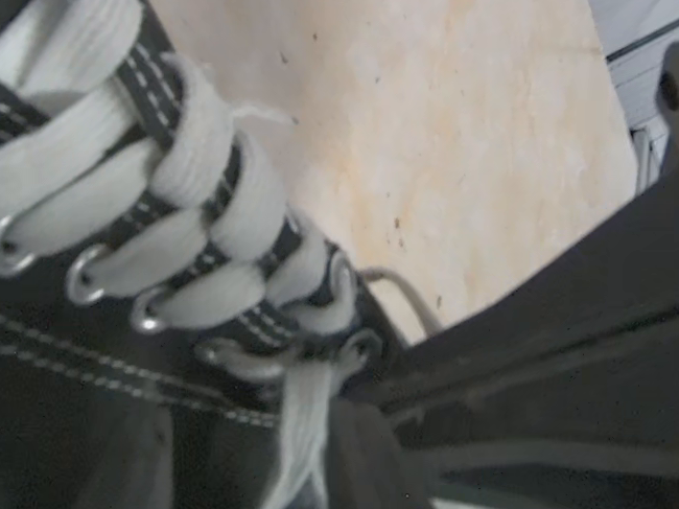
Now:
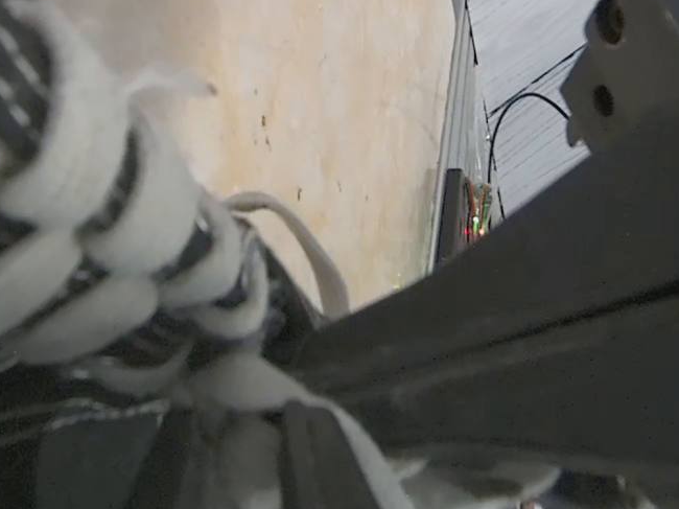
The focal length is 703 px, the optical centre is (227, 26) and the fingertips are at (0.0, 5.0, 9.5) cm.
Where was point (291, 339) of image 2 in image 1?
[385, 357]
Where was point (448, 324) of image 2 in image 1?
[513, 338]
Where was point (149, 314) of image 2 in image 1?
[257, 300]
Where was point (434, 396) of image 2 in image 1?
[500, 398]
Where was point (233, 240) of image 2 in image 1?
[317, 243]
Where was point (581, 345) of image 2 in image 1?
[627, 352]
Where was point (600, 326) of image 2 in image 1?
[643, 335]
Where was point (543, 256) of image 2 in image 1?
[594, 278]
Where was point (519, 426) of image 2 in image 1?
[573, 421]
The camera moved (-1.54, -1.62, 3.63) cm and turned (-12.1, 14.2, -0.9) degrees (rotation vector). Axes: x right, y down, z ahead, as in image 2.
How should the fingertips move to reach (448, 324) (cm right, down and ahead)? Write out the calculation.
Same point in image 1: (513, 338)
Lens distortion: small
Corrected for the turn = (513, 338) rotated by (12.1, -14.2, 0.9) degrees = (310, 162)
Parallax in y = 162 - 324 = -162 px
Pixels from centre = 162 - 26 = 136 px
Depth = (focal length · move down - pixels from centre · move ahead) / parallax = (703 · (-1.62) - 136 · 3.63) / (-162) = (-1138.86 - 493.68) / (-162) = -1632.54 / (-162) = 10.1 cm
Right of the camera ≈ 3.2 cm
Down from the camera ≈ 4.0 cm
Offset = (right, down, depth) - fingertips = (3.2, 4.0, 10.1) - (0.0, 5.0, 9.5) = (3.2, -1.0, 0.6) cm
If I closed now, would that point be between the fingertips? maybe
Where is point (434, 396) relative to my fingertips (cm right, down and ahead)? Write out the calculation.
Same point in image 1: (500, 398)
Lens distortion: small
Corrected for the turn = (500, 398) rotated by (12.1, -14.2, 0.9) degrees = (296, 212)
Parallax in y = 212 - 396 = -184 px
Pixels from centre = 212 - 26 = 186 px
Depth = (focal length · move down - pixels from centre · move ahead) / parallax = (703 · (-1.62) - 186 · 3.63) / (-184) = (-1138.86 - 675.18) / (-184) = -1814.04 / (-184) = 9.9 cm
Right of the camera ≈ 2.9 cm
Down from the camera ≈ 4.9 cm
Offset = (right, down, depth) - fingertips = (2.9, 4.9, 9.9) - (0.0, 5.0, 9.5) = (2.9, -0.1, 0.4) cm
If I closed now, would that point be between the fingertips? maybe
